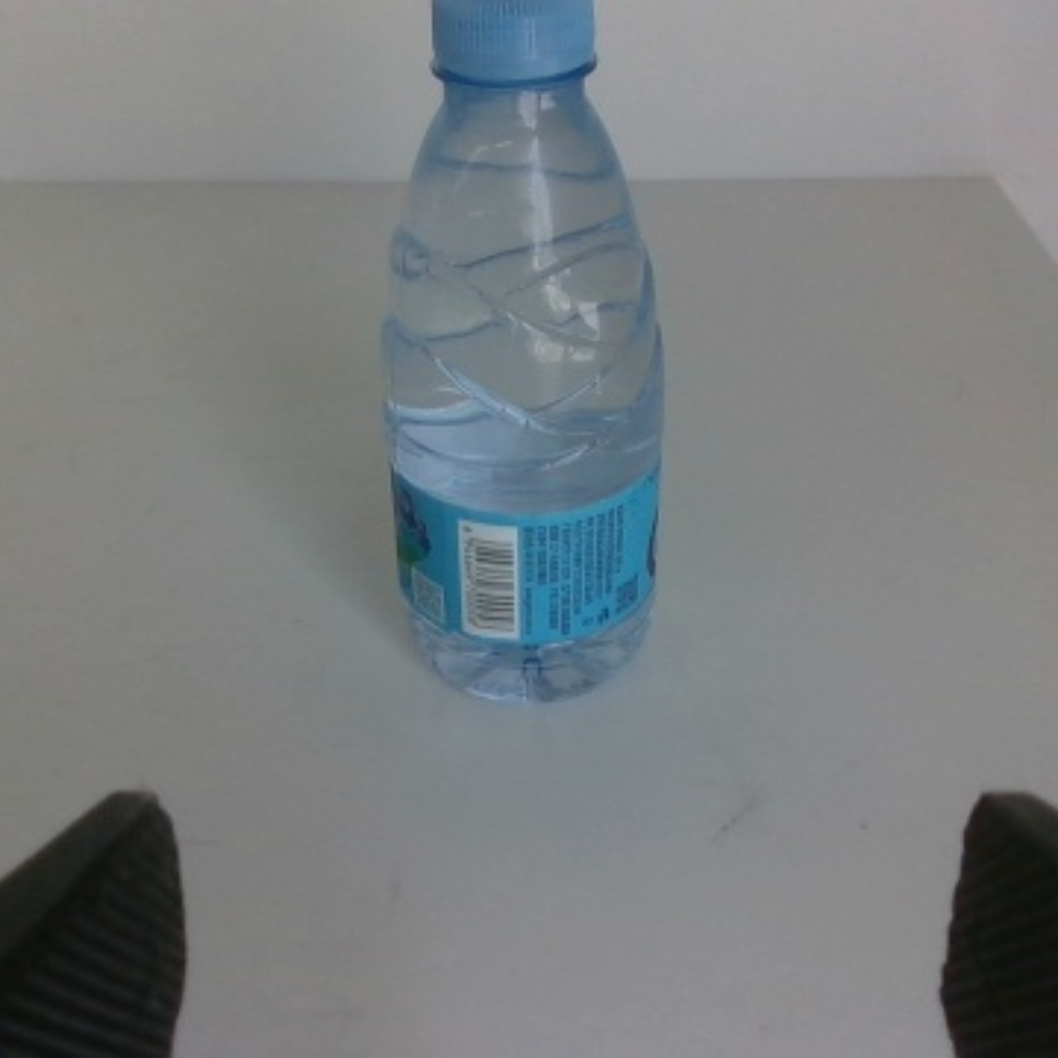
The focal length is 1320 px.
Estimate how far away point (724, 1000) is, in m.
0.26
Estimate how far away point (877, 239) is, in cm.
56.7
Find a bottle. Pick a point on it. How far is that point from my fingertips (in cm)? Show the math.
Where the fingertips would meet: at (561, 893), depth ≈ 11.9 cm
Bottle: at (521, 339), depth ≈ 27.0 cm
Ahead = object depth - fingertip depth = 27.0 - 11.9 = 15.1 cm
Right of the fingertips ≈ 0.1 cm
Down from the fingertips ≈ -7.2 cm
Distance = √(ahead² + right² + down²) = √(15.1² + 0.1² + (-7.2)²) = 16.7 cm
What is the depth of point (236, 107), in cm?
60.3
